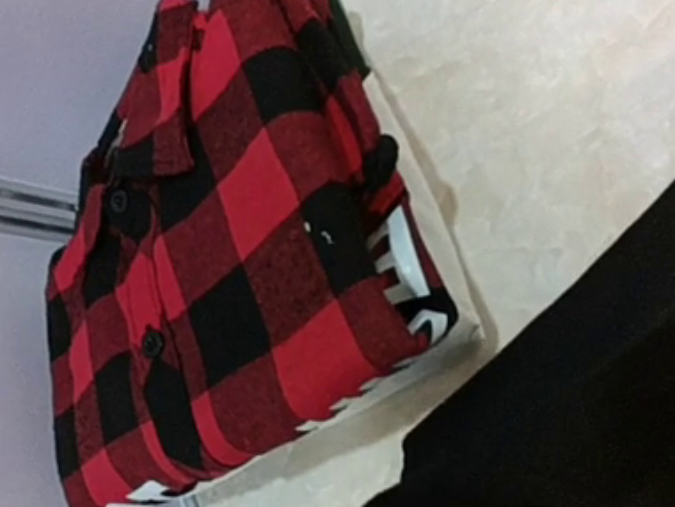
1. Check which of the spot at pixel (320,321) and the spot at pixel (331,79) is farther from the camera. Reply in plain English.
The spot at pixel (331,79) lies farther out.
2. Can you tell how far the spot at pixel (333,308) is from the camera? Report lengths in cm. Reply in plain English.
Approximately 19.0 cm.
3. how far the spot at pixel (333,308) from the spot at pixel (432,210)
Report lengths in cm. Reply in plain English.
I get 8.8 cm.
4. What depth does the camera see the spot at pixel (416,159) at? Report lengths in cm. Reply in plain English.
Somewhere near 28.0 cm.
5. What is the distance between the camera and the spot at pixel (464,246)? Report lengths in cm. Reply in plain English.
The camera is 25.9 cm from the spot at pixel (464,246).
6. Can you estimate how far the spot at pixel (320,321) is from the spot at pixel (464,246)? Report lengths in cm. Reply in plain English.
9.2 cm
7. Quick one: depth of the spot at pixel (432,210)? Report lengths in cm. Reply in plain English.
Depth: 25.9 cm.
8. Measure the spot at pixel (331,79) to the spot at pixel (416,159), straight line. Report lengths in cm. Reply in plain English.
Best guess: 6.2 cm.
